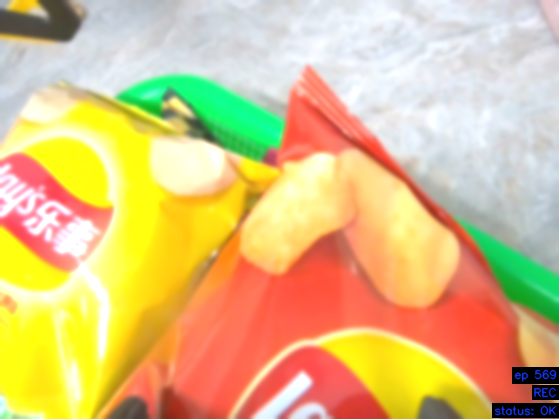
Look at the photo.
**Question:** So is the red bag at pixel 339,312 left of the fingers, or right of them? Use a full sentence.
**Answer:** In this image, the red bag at pixel 339,312 sits on the gripper's right.

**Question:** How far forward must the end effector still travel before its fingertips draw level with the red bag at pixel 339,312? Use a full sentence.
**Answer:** Projected onto the approach axis, the distance from the fingertips to the red bag at pixel 339,312 comes to 0.012 m.

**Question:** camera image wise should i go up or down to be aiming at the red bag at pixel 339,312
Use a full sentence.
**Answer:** For the jaws to point directly at the red bag at pixel 339,312, the camera frame direction is up.

